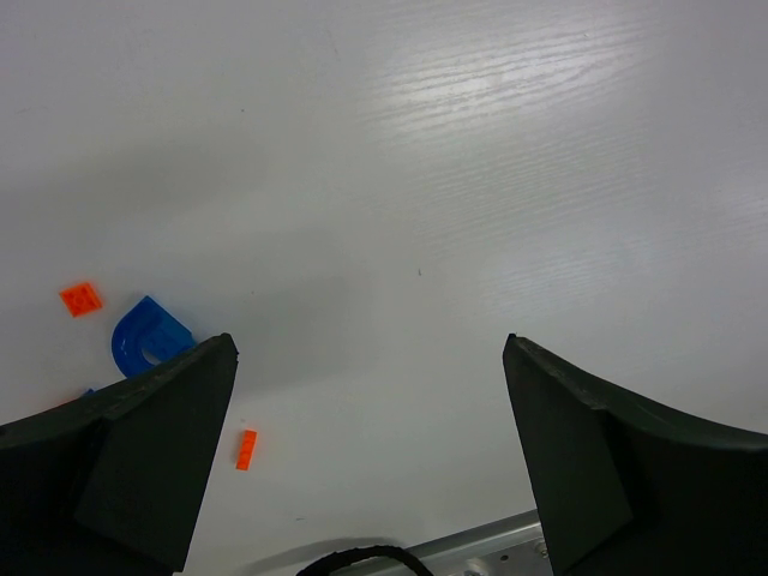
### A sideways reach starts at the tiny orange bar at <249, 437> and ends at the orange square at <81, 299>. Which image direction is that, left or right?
left

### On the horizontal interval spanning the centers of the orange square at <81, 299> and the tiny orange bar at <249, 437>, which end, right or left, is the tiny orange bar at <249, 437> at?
right

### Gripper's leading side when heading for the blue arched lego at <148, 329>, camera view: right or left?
left

